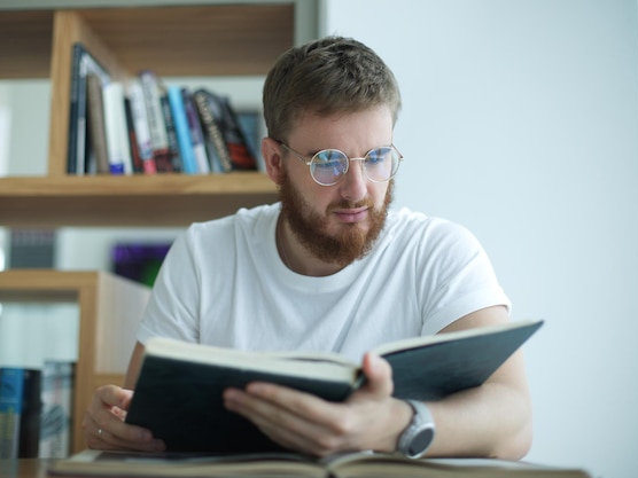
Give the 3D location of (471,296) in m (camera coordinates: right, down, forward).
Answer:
(0.25, 0.09, 1.20)

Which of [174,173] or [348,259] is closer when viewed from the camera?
[348,259]

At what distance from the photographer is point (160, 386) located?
2.49 ft

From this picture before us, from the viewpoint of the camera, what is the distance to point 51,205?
6.29 feet

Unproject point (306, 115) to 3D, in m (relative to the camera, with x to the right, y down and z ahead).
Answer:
(-0.02, -0.22, 1.29)

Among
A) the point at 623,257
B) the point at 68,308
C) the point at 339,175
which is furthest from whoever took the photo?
the point at 68,308

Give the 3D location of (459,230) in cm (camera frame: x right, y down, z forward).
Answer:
(26, -1, 135)

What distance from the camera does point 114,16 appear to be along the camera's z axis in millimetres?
1879

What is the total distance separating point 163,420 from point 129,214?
4.22 ft

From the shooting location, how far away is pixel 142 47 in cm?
206

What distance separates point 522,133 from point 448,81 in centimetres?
21

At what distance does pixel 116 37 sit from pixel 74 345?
10.6 feet

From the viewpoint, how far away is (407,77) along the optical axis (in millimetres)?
1720

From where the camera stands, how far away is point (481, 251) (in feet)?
4.32

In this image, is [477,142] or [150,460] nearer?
[150,460]

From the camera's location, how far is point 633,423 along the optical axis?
1.61 metres

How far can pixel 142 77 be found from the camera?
1.88 m

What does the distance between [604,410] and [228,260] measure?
2.90 ft

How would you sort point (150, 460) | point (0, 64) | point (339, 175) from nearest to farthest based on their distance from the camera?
point (150, 460)
point (339, 175)
point (0, 64)

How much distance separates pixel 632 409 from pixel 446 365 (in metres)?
0.96

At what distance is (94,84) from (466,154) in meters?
0.94

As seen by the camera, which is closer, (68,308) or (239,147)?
(239,147)

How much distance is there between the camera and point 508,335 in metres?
0.83
